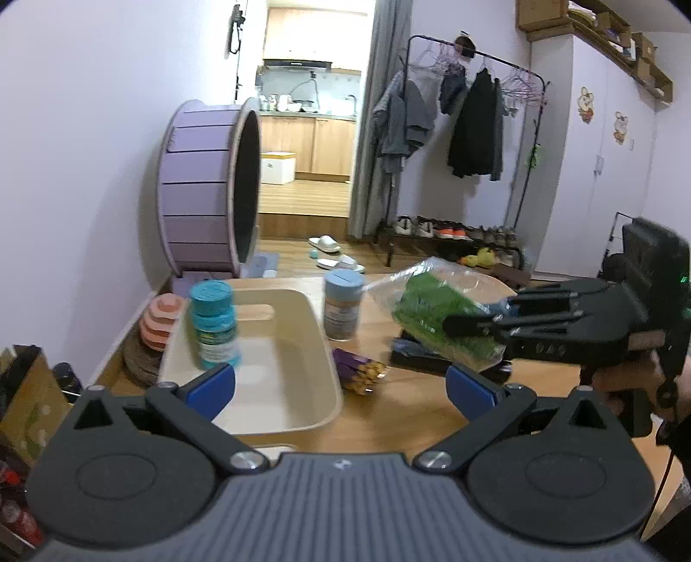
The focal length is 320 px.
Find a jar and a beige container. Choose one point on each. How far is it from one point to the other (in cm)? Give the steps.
Jar: pixel (344, 285), depth ≈ 37.4 cm
Beige container: pixel (286, 381), depth ≈ 33.1 cm
Difference across the image ≈ 11.9 cm
Depth difference = 37.4 - 33.1 = 4.3 cm
Distance = √(difference across the image² + depth difference²) = √(11.9² + 4.3²) = 12.7 cm
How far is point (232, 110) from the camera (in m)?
1.023
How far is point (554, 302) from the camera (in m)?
0.235
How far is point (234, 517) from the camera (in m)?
0.045
